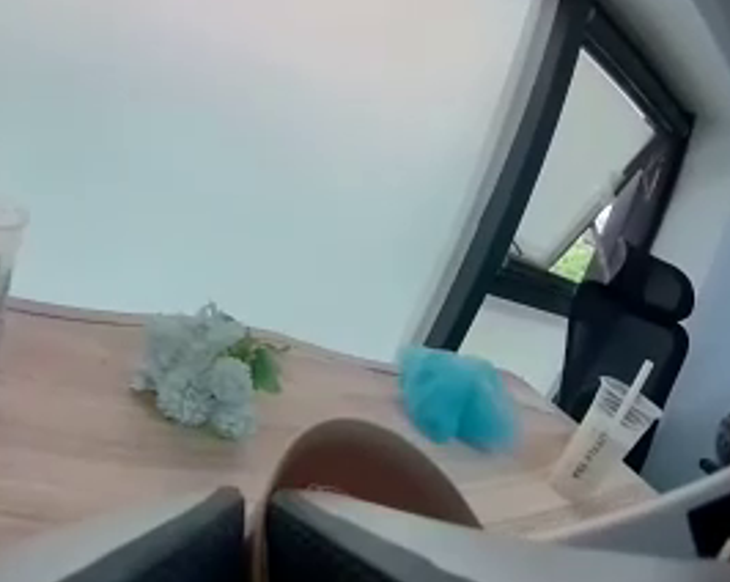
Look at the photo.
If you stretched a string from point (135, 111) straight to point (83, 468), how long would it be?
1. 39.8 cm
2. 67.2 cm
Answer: 2
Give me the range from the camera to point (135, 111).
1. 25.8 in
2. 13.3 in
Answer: 1
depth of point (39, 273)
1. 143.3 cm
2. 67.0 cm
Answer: 2
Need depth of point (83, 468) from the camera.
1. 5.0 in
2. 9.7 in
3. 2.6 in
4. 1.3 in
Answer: 2
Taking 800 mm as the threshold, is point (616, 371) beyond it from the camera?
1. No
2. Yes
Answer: 2
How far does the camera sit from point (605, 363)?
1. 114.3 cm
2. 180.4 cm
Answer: 1
